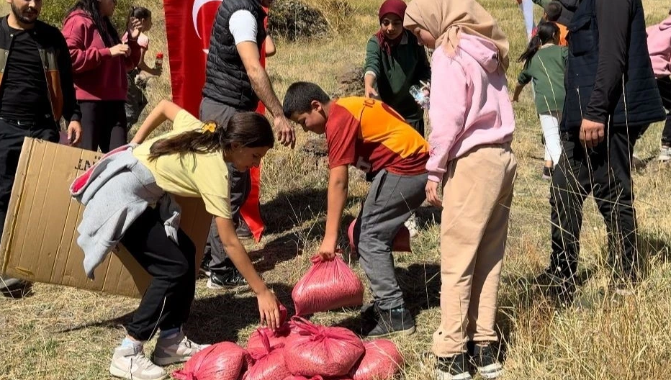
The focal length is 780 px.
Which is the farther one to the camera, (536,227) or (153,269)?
(536,227)

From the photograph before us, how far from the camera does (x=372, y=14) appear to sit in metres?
19.5

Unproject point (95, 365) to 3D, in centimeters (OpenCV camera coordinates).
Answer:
(-124, 90, 397)

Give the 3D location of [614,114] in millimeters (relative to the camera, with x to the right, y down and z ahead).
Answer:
(1437, -393, 4079)

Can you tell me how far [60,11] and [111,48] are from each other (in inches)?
444

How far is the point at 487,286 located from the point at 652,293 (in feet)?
2.64

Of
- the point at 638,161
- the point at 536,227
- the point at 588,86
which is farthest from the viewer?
the point at 638,161

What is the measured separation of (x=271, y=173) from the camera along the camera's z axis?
24.0 feet

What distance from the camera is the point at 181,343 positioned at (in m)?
3.97

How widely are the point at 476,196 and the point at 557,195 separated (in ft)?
3.57

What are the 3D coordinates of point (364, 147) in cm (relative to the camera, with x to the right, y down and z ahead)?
(16, -23, 423)

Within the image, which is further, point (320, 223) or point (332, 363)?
point (320, 223)

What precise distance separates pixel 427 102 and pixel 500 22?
1260cm

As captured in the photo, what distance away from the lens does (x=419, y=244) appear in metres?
5.63

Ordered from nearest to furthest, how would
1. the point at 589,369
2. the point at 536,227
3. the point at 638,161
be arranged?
the point at 589,369
the point at 536,227
the point at 638,161

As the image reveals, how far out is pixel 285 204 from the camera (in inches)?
267

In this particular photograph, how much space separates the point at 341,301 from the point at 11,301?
2191 millimetres

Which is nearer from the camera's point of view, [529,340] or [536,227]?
[529,340]

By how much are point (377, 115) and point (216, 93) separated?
132 cm

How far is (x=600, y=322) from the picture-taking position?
3523mm

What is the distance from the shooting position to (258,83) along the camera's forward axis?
15.6 ft

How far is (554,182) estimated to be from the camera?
14.4 ft

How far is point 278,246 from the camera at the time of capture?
582cm
